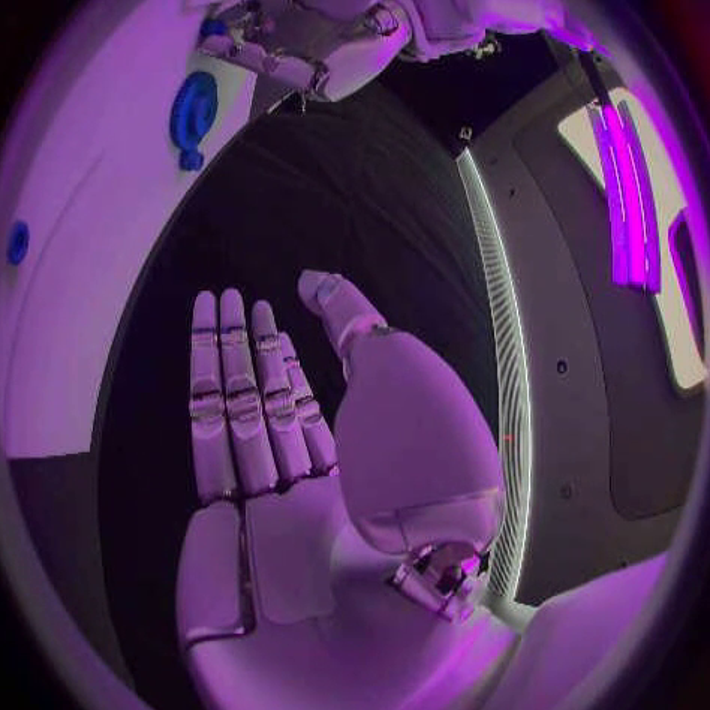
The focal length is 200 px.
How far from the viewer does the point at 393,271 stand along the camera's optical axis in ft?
2.922

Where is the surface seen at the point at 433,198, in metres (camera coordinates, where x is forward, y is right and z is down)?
(1.347, 0.617, -0.974)

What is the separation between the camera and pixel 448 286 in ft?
3.863

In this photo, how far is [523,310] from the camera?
1441mm

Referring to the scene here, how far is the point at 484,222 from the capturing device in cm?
181.9

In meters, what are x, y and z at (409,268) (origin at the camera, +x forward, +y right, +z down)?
(0.966, 0.274, -0.344)

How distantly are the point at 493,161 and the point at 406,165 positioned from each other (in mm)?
1599

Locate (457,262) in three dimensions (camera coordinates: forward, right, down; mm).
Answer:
(1336, 756, -541)

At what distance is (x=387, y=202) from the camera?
971 mm

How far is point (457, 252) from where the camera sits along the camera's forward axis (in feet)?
4.534

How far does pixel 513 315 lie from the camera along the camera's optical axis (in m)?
1.522

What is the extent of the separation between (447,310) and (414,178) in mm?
832

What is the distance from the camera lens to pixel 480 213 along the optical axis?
187.0 centimetres

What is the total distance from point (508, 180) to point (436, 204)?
1229 millimetres

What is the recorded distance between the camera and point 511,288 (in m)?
1.558
